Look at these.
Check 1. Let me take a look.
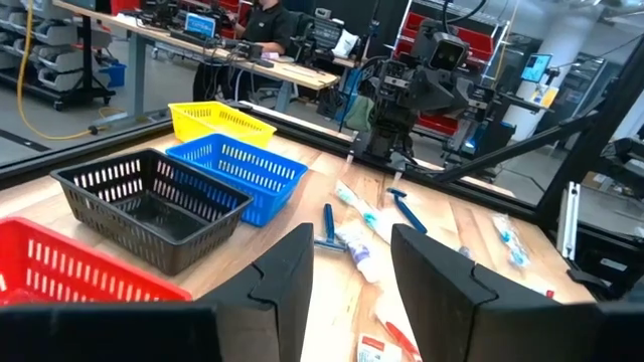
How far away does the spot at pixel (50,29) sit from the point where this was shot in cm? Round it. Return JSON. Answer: {"answer_cm": 237}
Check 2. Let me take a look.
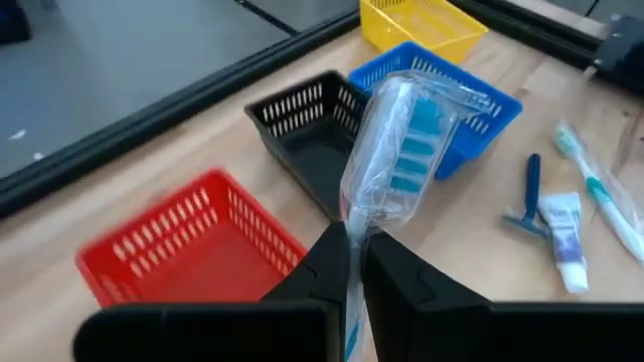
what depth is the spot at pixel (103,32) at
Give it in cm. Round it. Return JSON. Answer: {"answer_cm": 186}
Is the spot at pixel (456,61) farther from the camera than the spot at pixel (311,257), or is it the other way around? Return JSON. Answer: {"answer": "spot at pixel (456,61)"}
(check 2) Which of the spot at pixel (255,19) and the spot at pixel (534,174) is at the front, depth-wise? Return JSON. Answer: {"answer": "spot at pixel (534,174)"}
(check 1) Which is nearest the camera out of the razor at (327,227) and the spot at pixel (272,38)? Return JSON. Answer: {"answer": "razor at (327,227)"}
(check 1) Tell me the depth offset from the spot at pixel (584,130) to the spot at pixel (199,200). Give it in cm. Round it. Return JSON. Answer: {"answer_cm": -22}
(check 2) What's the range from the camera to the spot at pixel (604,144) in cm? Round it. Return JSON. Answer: {"answer_cm": 40}
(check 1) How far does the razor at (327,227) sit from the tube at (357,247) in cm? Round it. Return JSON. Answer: {"answer_cm": 6}
